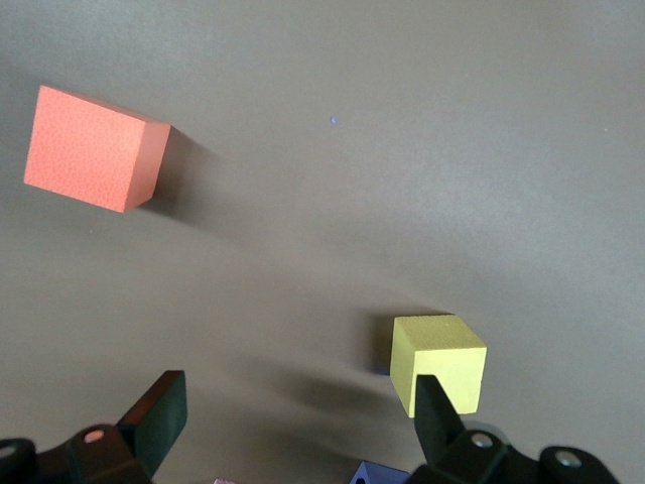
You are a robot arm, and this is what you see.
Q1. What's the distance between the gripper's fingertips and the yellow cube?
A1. 17.3 cm.

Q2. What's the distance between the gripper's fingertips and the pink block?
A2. 19.0 cm.

